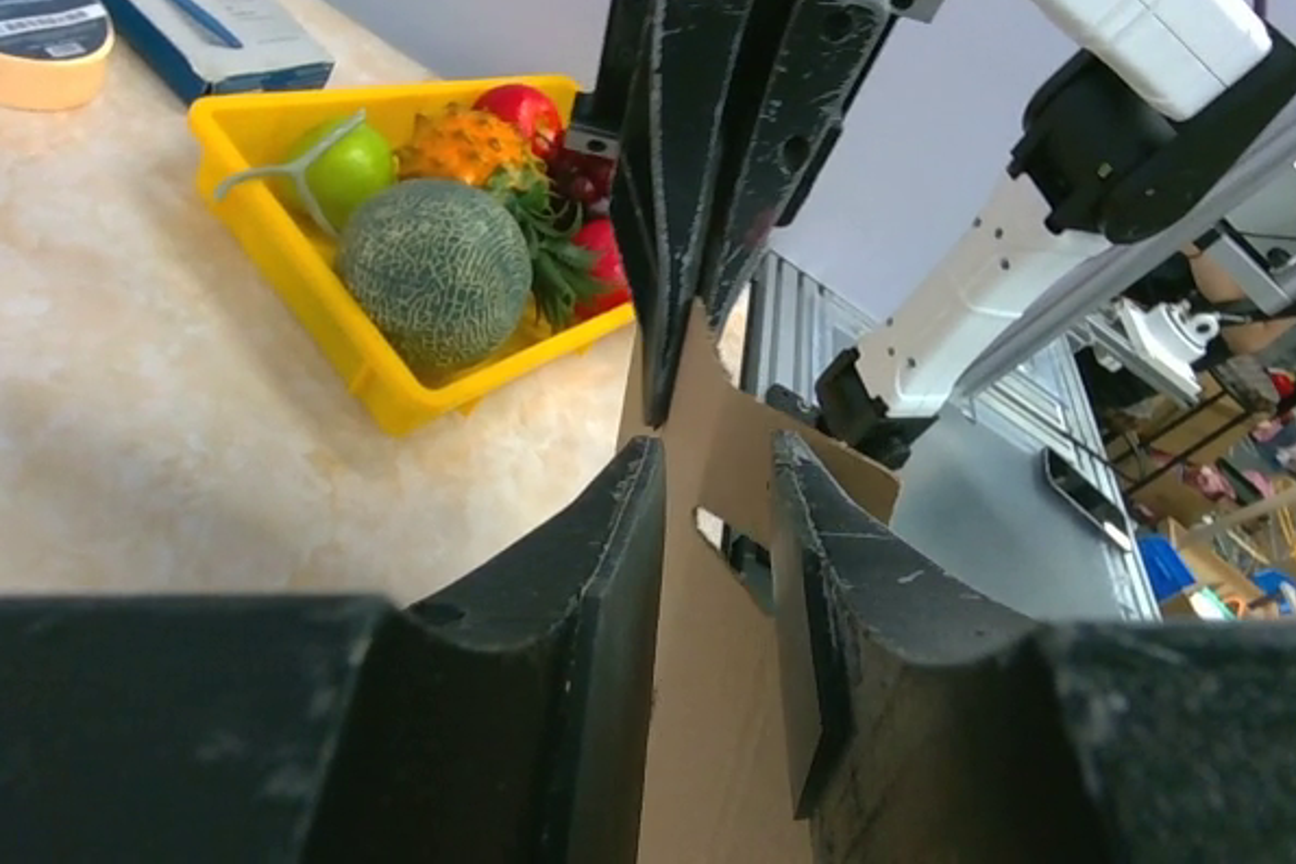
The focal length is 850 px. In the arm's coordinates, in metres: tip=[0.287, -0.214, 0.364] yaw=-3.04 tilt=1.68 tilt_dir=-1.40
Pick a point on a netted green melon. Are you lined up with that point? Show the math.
Netted green melon: pixel (432, 260)
Spot straight below the gripper: below the image
Offset right in the image ≈ -0.039 m
Offset up in the image ≈ 0.289 m
Image right, in the arm's axes = (cos(yaw), sin(yaw)) = (cos(-3.04), sin(-3.04)) = (-0.995, -0.101)
Image up, in the arm's axes = (-sin(yaw), cos(yaw)) = (0.101, -0.995)
Move = offset right × image right + offset up × image up = -0.039 × (-0.995, -0.101) + 0.289 × (0.101, -0.995) = (0.068, -0.284) m
Target = tip + move = (0.287, -0.214) + (0.068, -0.284) = (0.355, -0.498) m
Distance to move = √(0.068² + (-0.284)²) = 0.292 m
Lined up (within 0.02 m)? 0.292 ≥ 0.02, so no
